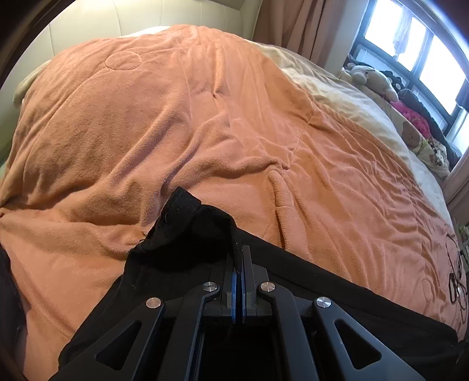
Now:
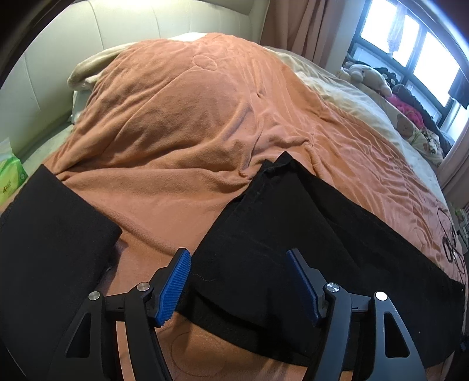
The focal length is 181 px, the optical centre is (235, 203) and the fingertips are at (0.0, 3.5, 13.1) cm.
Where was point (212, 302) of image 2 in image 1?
out of view
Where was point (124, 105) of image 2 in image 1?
[26, 138]
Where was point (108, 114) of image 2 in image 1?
[19, 150]
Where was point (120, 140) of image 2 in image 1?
[27, 180]
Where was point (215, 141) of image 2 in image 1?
[104, 183]
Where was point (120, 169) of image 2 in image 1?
[30, 215]
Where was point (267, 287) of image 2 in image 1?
out of view
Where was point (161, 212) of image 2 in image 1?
[52, 277]
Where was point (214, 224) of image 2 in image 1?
[95, 308]
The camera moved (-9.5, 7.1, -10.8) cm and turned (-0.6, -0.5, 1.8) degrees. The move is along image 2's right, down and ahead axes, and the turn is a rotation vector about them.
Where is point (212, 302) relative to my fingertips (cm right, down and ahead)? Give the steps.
Same point in image 1: out of view, so can't triangulate
Depth ≈ 15.4 cm
Right of the camera ≈ -2.2 cm
Down from the camera ≈ 9.5 cm
Offset = (right, down, depth) − fingertips = (-2.2, 9.5, 15.4) − (0.0, 3.5, 13.1) = (-2.2, 6.0, 2.3) cm
Is that point where the fingertips would close? no
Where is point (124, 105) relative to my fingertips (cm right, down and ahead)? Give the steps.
Same point in image 1: (26, 138)
Lens distortion: too large to triangulate
Depth ≈ 20.0 cm
Right of the camera ≈ -16.3 cm
Down from the camera ≈ -14.4 cm
Offset = (right, down, depth) − fingertips = (-16.3, -14.4, 20.0) − (0.0, 3.5, 13.1) = (-16.3, -17.9, 6.9) cm
Is that point where the fingertips would close? no
